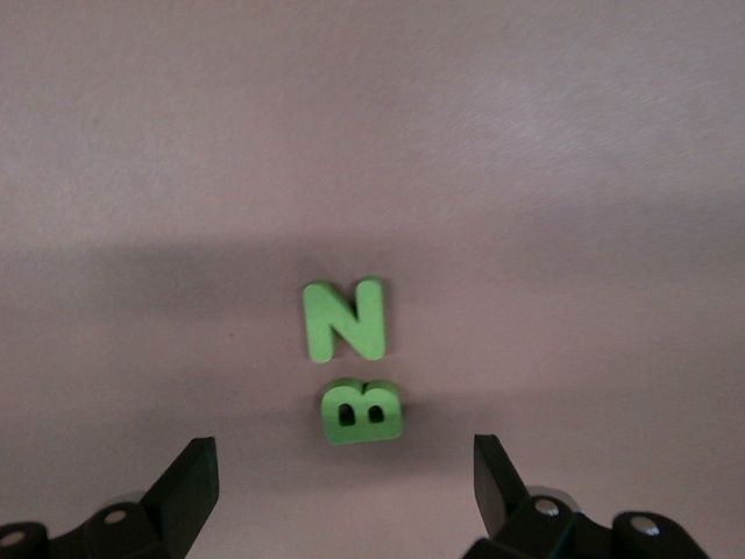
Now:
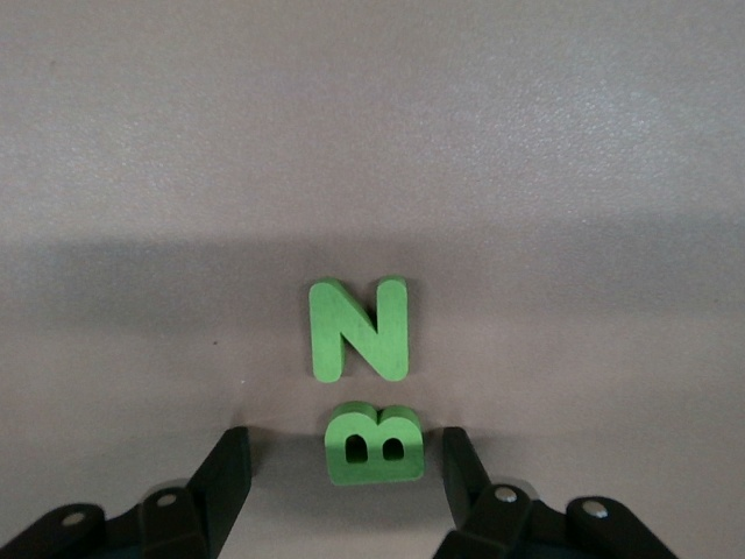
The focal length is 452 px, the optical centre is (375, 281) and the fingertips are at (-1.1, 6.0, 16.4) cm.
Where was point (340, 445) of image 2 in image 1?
[333, 412]
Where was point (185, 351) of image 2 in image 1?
[208, 342]
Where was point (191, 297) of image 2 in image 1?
[211, 298]
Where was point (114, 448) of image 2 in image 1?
[155, 422]
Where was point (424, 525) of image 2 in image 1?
[405, 473]
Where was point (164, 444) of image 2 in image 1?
[195, 417]
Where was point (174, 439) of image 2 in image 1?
[202, 413]
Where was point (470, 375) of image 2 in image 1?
[438, 353]
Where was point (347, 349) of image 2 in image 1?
[336, 337]
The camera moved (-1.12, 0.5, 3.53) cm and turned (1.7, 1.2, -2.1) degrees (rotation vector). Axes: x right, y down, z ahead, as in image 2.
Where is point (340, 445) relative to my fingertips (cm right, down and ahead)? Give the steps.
Same point in image 1: (333, 412)
Lens distortion: small
Without the rotation = (333, 412) rotated by (-1.7, -1.2, 2.1) degrees = (318, 425)
Shift in x = 318 - 340 = -22 px
Pixels from centre = 318 - 375 = -57 px
Depth = (focal length × move right - pixels from centre × move ahead) / shift = (452 × (-1.12) - (-57) × 3.53) / (-22) = (-506.24 - (-201.21)) / (-22) = -305.03 / (-22) = 13.9 cm
Right of the camera = (x - centre x) × depth / focal length = (340 - 375) × 13.9 / 452 = -1.1 cm
Down from the camera = (y - centre y) × depth / focal length = (445 - 281) × 13.9 / 452 = 5.0 cm
From the fingertips = (right, down, depth) - fingertips = (-1.1, 5.0, 13.9) - (-1.1, 6.0, 16.4) = (0.0, -1.0, -2.5) cm
Is that point where the fingertips would close? maybe
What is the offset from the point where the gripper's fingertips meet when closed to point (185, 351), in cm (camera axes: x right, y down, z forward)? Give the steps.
Same point in image 1: (208, 342)
Lens distortion: small
Without the rotation = (208, 342) rotated by (-1.7, -1.2, 2.1) degrees = (194, 350)
Shift in x = 194 - 185 = 9 px, too small to triangulate
Estimated depth ≈ 14.8 cm
Right of the camera = (x - centre x) × depth / focal length = (185 - 375) × 14.8 / 452 = -6.2 cm
Down from the camera = (y - centre y) × depth / focal length = (351 - 281) × 14.8 / 452 = 2.3 cm
From the fingertips = (right, down, depth) - fingertips = (-6.2, 2.3, 14.8) - (-1.1, 6.0, 16.4) = (-5.1, -3.7, -1.6) cm
Is that point where the fingertips would close? no
